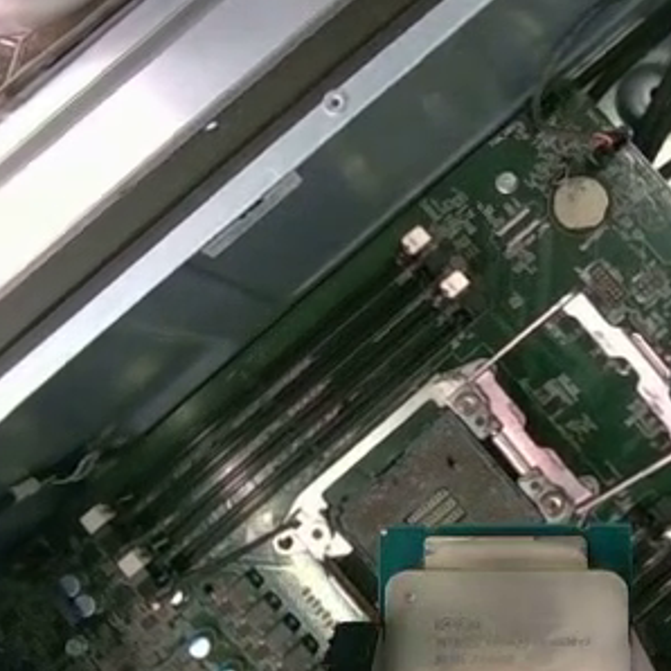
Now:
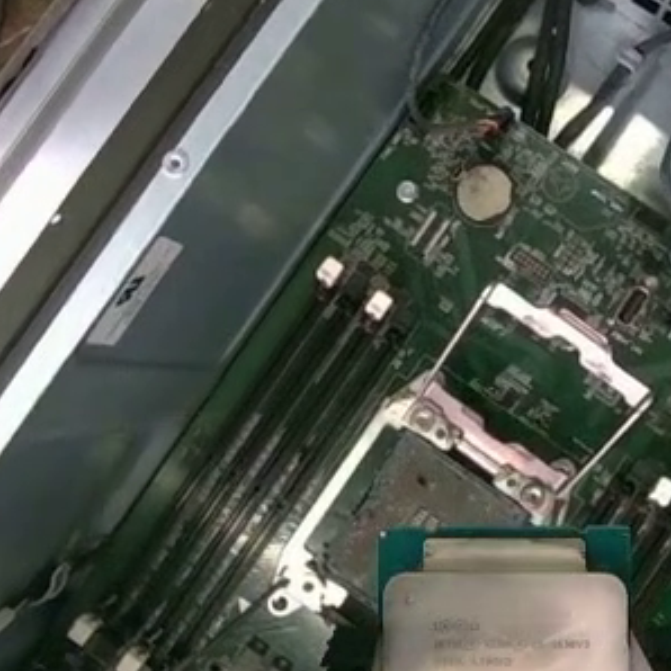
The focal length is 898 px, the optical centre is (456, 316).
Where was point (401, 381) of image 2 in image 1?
[455, 362]
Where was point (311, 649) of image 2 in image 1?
[303, 595]
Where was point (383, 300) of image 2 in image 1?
[460, 281]
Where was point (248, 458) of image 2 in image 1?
[291, 397]
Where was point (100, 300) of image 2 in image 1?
[231, 213]
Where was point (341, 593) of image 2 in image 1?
[346, 547]
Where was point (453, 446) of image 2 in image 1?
[489, 437]
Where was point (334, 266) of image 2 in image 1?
[421, 237]
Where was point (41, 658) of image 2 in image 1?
[48, 535]
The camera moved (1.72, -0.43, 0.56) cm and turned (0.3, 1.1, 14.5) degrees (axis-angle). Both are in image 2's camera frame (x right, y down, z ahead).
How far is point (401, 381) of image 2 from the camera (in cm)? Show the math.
Match in image 1: (455, 362)
Lens distortion: small
With the camera's turn undone = (455, 362) rotated by (-0.3, -1.1, -14.5) degrees = (450, 368)
Shift in x = 450 - 401 = 49 px
Pixels from centre = 450 - 456 = -6 px
Depth = (focal length * move right - pixels from centre * move ahead) / shift = (898 * 1.72 - (-6) * 0.56) / 49 = (1544.56 - (-3.36)) / 49 = 1547.92 / 49 = 31.6 cm
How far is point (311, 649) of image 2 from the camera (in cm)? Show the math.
Match in image 1: (303, 595)
Lens distortion: small
With the camera's turn undone = (303, 595) rotated by (-0.3, -1.1, -14.5) degrees = (361, 633)
Shift in x = 361 - 311 = 50 px
Pixels from centre = 361 - 456 = -95 px
Depth = (focal length * move right - pixels from centre * move ahead) / shift = (898 * 1.72 - (-95) * 0.56) / 50 = (1544.56 - (-53.2)) / 50 = 1597.76 / 50 = 32.0 cm
